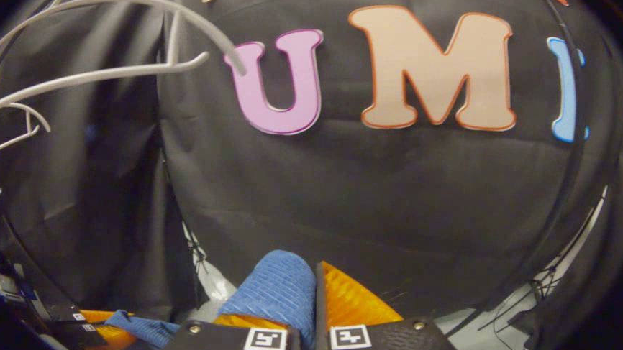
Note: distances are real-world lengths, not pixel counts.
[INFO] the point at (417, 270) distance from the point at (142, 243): 92 centimetres.
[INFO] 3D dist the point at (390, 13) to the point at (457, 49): 16 centimetres.
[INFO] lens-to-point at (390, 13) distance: 32 centimetres.
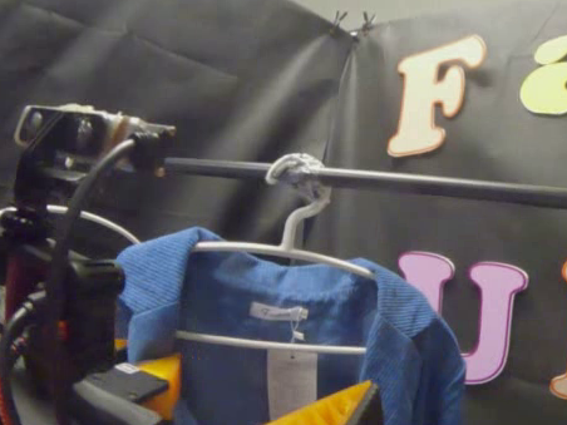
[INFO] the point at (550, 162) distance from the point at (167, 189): 82 centimetres.
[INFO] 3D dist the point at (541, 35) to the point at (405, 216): 60 centimetres.
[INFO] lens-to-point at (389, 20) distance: 123 centimetres.
